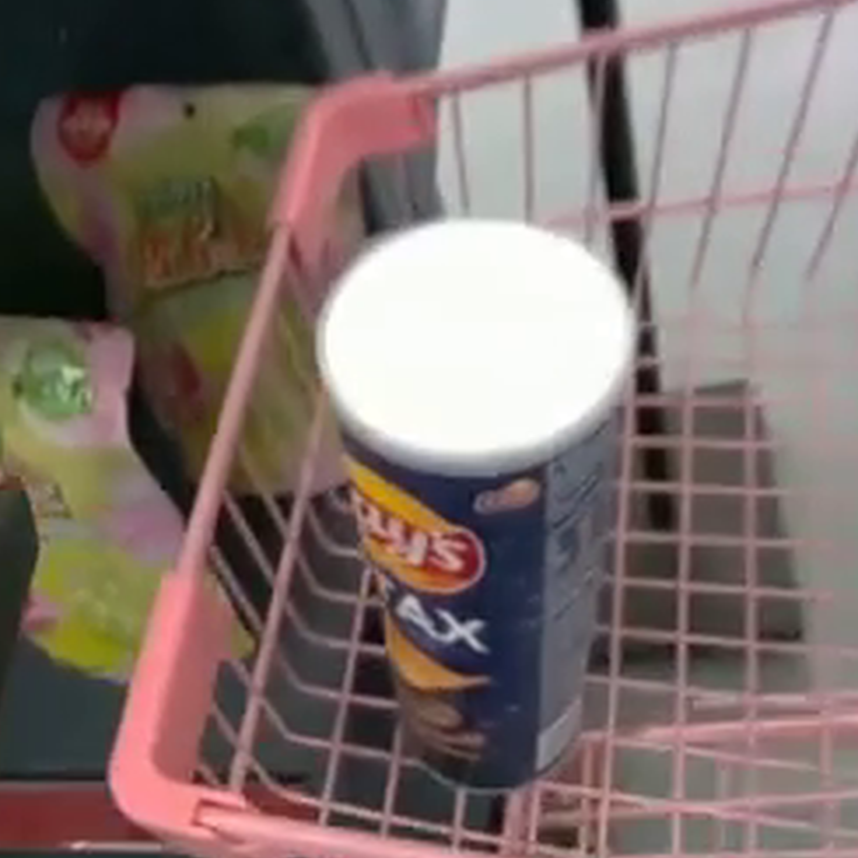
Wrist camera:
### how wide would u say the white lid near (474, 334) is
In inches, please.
About 2.6 in across.

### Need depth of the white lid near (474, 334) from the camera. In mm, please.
That's 249 mm.

